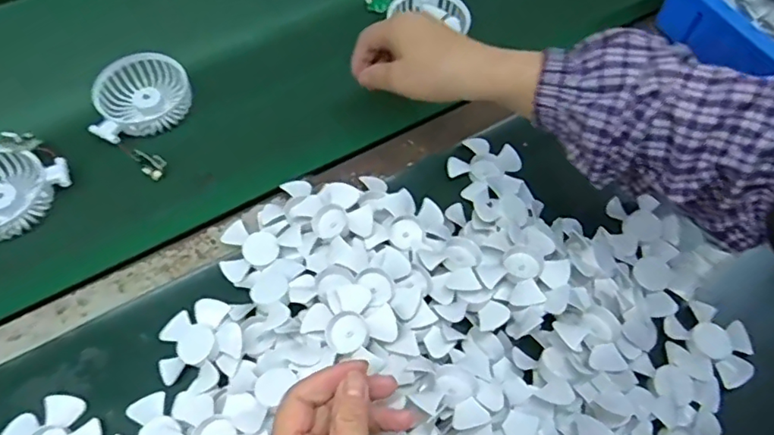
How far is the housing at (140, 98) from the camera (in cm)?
54.5
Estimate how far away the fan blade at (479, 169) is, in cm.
51.4
